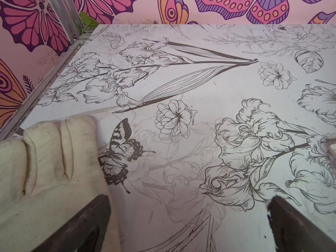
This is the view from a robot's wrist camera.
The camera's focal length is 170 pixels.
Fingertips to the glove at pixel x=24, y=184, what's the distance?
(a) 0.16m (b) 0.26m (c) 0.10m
(a)
